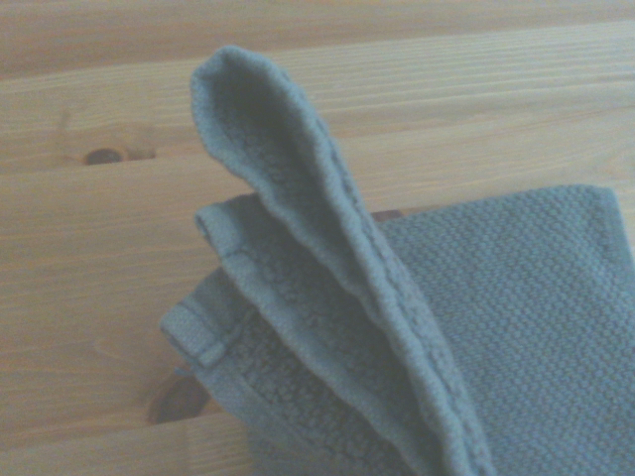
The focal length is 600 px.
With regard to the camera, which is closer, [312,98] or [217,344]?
[217,344]

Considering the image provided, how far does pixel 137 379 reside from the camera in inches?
11.83

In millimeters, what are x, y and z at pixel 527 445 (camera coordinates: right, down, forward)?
(104, 98, 295)

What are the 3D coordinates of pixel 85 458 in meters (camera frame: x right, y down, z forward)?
(-0.109, 0.102, 0.289)

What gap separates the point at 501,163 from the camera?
35.4 centimetres

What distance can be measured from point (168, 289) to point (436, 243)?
0.472 feet

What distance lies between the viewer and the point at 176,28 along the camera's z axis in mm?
351

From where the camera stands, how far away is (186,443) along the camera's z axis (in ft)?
0.968

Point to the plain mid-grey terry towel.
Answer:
(397, 327)

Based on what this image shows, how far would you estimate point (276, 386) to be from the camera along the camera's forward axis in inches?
10.57

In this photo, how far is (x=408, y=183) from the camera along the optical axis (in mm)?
345

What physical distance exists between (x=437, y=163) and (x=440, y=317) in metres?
0.094

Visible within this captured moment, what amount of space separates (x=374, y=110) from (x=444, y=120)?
4.3cm

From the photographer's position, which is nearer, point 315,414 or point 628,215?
point 315,414

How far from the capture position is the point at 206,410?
30.0cm

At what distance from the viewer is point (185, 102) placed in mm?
340

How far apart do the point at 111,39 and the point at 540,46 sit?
0.845 feet
